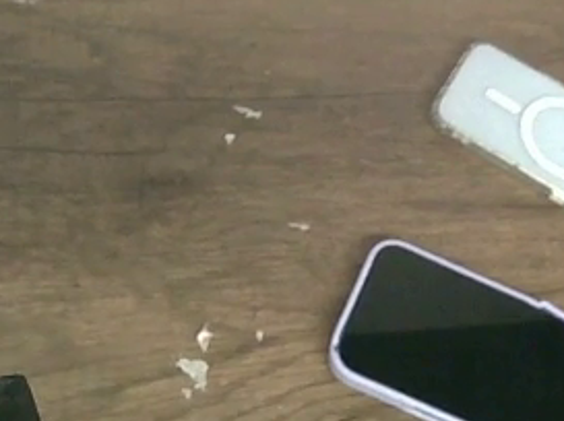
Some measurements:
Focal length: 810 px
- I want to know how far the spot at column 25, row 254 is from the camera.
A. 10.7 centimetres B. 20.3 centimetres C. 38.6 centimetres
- C. 38.6 centimetres
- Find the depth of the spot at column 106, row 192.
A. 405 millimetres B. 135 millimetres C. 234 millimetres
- A. 405 millimetres
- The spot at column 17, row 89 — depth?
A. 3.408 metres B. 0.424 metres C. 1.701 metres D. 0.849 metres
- B. 0.424 metres
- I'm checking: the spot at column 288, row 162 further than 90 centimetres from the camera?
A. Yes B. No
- B. No
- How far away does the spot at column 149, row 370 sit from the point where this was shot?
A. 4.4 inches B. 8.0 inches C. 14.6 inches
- C. 14.6 inches
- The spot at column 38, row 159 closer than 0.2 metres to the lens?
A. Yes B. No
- B. No
